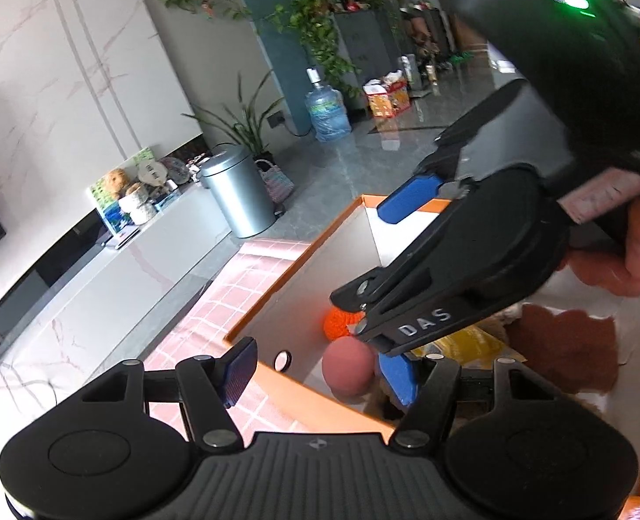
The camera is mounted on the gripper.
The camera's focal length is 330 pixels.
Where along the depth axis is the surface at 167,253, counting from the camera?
5 feet
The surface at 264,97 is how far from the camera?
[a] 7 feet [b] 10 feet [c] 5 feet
[a] 7 feet
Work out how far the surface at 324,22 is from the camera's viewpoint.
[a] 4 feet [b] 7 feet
[b] 7 feet
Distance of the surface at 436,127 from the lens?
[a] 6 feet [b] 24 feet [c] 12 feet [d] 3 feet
[a] 6 feet
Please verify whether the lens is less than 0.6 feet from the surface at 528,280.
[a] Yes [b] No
[a] Yes
